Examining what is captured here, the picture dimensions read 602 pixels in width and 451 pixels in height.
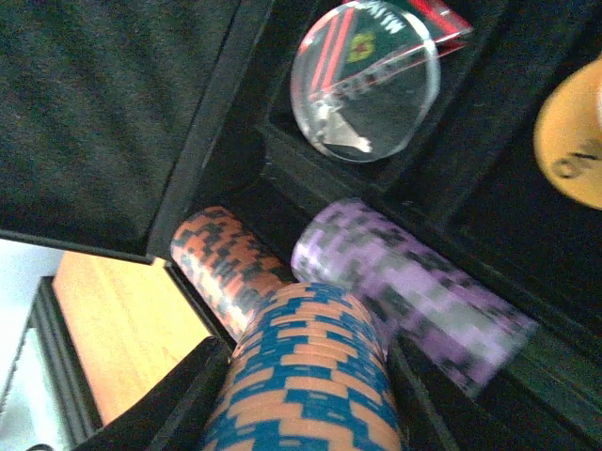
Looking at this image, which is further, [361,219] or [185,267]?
[185,267]

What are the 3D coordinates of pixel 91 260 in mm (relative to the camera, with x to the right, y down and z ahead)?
(-198, 34, 345)

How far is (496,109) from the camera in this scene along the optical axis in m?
0.127

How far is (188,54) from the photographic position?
0.573 feet

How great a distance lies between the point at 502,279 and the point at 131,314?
0.275 meters

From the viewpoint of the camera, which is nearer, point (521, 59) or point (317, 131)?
point (521, 59)

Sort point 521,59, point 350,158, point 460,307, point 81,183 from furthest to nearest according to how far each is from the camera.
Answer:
point 81,183
point 350,158
point 521,59
point 460,307

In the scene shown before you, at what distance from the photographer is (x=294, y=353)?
0.071 metres

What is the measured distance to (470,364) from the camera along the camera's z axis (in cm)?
9.4

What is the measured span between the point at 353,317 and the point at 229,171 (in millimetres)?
117

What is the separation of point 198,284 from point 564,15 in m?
0.165

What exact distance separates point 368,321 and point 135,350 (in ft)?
0.820

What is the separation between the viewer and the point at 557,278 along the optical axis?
4.51 inches

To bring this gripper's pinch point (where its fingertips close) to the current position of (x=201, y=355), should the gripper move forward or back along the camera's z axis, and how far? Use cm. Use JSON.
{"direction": "back", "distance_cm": 1.7}

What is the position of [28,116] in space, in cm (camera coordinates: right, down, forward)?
(-12.1, -4.8, 16.2)

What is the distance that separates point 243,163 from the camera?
18.8 centimetres

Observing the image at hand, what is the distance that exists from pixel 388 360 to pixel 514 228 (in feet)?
0.230

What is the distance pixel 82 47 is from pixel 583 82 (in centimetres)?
18.9

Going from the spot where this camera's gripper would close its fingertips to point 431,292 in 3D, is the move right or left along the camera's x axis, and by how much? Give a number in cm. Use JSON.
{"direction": "right", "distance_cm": 3.6}

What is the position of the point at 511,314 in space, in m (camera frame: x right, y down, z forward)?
(0.058, 0.025, 0.100)

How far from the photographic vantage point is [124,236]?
0.202 m

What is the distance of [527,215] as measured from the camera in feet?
0.396

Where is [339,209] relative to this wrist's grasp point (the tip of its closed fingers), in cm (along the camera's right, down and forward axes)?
(1.2, -3.9, 3.5)

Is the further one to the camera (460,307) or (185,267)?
(185,267)

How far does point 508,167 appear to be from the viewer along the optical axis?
0.124 metres

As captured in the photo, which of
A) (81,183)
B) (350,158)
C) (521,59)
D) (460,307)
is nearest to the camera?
(460,307)

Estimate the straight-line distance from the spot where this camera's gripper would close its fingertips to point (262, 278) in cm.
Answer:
6.1
